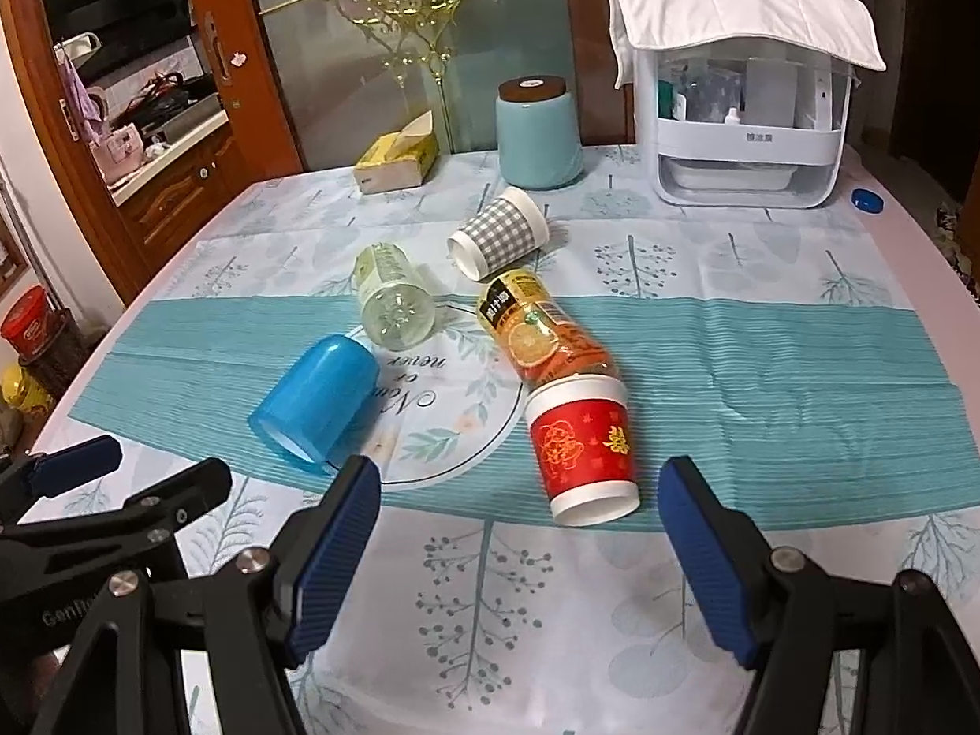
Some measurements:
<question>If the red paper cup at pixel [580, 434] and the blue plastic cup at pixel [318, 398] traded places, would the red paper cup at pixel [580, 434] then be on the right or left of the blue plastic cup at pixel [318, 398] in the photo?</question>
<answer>Left.</answer>
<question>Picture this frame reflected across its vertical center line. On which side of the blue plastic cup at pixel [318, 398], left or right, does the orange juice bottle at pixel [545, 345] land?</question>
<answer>Left.</answer>
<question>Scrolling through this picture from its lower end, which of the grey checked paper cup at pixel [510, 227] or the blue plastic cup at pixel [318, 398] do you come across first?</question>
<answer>The blue plastic cup.</answer>
